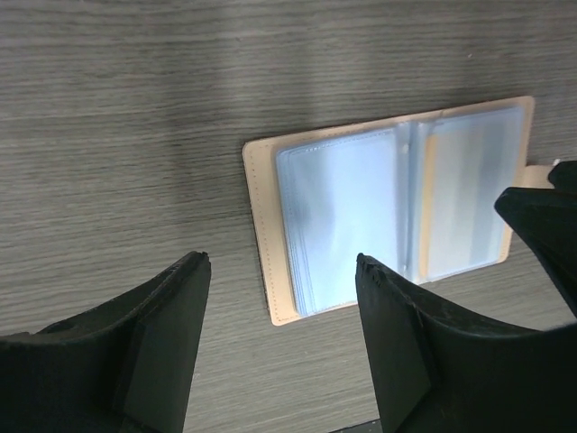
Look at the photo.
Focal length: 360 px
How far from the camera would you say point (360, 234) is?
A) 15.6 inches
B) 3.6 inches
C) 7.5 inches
C
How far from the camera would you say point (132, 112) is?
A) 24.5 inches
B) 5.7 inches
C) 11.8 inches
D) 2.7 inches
B
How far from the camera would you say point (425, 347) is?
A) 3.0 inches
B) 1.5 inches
A
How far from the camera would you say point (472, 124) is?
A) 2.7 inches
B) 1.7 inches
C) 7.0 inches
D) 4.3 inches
C
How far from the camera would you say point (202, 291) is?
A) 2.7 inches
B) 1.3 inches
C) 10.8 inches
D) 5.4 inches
D
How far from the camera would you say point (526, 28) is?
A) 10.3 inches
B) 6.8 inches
B
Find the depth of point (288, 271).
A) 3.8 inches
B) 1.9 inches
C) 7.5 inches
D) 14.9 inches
C
